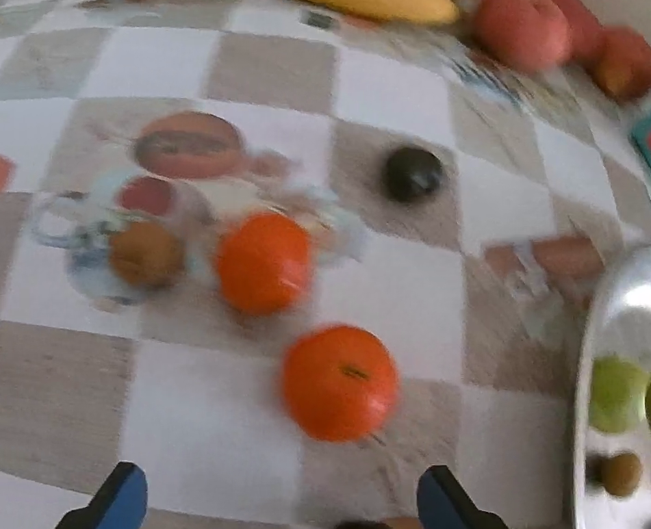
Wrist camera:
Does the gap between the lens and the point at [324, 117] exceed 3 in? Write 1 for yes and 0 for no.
1
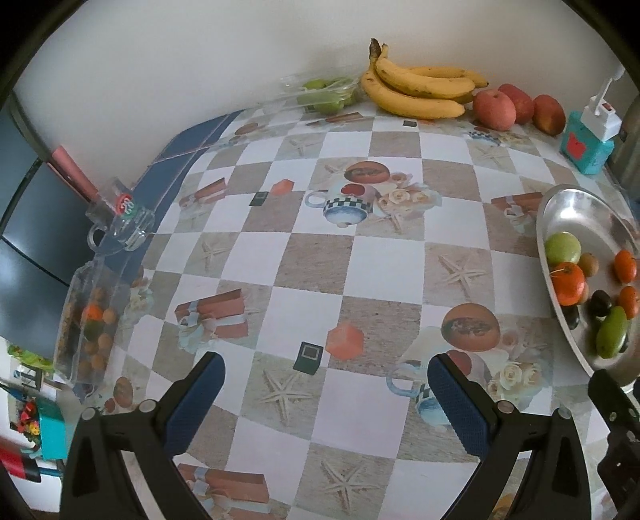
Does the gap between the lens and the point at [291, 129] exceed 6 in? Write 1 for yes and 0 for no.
1
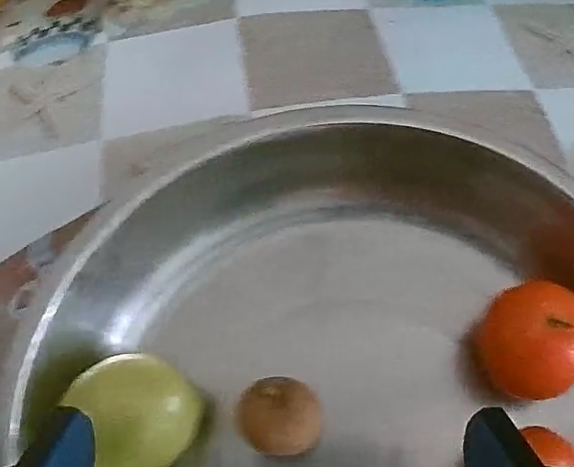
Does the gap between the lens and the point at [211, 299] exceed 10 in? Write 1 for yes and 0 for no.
0
